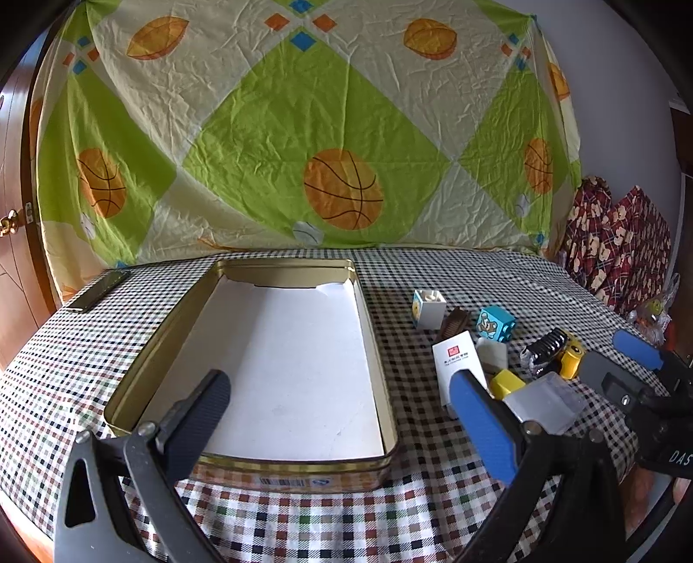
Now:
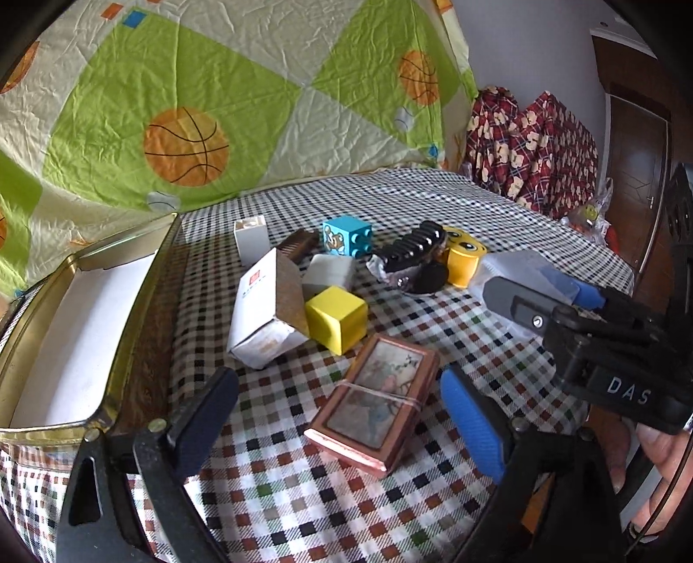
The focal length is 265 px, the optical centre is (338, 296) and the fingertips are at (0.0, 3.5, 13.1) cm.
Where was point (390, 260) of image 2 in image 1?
[538, 357]
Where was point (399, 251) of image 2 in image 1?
[541, 350]
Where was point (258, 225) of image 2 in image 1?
[439, 301]
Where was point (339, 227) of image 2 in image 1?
[495, 317]
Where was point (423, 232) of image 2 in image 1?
[555, 337]
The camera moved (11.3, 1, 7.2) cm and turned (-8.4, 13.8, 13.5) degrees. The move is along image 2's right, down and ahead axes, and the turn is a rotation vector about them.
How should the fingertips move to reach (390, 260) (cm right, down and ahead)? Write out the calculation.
Match in image 1: (538, 357)
Lens distortion: too large to triangulate
Depth by eye ≈ 17.8 cm
Right of the camera = (x − centre x) × depth / focal length = (390 − 338) × 17.8 / 265 = 3.5 cm
Down from the camera = (y − centre y) × depth / focal length = (260 − 296) × 17.8 / 265 = -2.4 cm
Offset = (right, down, depth) − fingertips = (3.5, -2.4, 17.8) − (0.0, 3.5, 13.1) = (3.5, -5.9, 4.7) cm
Would the fingertips close on that exact spot? no
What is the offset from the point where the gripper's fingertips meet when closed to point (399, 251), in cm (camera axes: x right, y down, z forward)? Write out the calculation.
Match in image 1: (541, 350)
Lens distortion: too large to triangulate
Depth by eye ≈ 18.4 cm
Right of the camera = (x − centre x) × depth / focal length = (399 − 338) × 18.4 / 265 = 4.2 cm
Down from the camera = (y − centre y) × depth / focal length = (251 − 296) × 18.4 / 265 = -3.1 cm
Offset = (right, down, depth) − fingertips = (4.2, -3.1, 18.4) − (0.0, 3.5, 13.1) = (4.2, -6.6, 5.3) cm
Would the fingertips close on that exact spot? no
